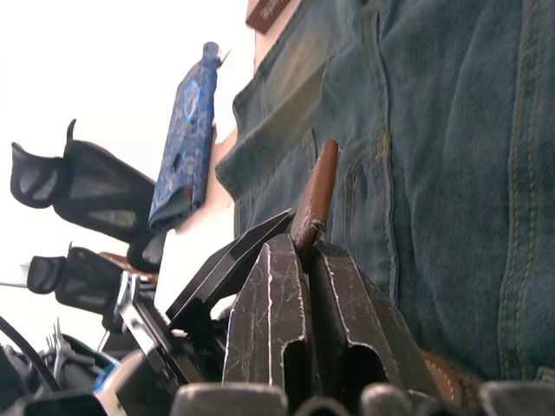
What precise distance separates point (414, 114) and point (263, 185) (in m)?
0.197

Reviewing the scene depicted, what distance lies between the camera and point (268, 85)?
0.434m

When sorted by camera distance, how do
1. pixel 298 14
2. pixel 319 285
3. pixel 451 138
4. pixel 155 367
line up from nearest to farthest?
pixel 319 285
pixel 155 367
pixel 451 138
pixel 298 14

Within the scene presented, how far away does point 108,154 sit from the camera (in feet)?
3.263

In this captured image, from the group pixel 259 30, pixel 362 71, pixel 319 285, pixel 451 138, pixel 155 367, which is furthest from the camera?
pixel 259 30

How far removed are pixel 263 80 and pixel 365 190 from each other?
0.943ft

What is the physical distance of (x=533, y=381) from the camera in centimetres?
13.0

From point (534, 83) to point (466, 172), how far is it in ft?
0.156

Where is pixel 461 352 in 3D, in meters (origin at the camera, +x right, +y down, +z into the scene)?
(0.083, 0.066, 0.154)

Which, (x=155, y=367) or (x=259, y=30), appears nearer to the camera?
(x=155, y=367)

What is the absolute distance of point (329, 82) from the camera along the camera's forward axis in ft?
0.937

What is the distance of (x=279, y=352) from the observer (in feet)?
0.183

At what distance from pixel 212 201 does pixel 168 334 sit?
0.382m

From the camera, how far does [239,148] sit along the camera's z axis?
40.5 cm

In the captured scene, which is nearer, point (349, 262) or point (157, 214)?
point (349, 262)

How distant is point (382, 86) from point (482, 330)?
16.5 centimetres

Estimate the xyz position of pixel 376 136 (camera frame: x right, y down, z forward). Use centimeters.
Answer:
(6.7, -4.8, 23.2)

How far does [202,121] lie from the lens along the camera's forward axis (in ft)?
1.975

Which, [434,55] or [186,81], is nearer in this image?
[434,55]

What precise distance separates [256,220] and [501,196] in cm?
24.6

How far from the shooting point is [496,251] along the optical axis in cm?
15.2

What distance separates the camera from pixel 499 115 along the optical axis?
0.163m

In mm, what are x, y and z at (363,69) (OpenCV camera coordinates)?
(64, -103, 252)
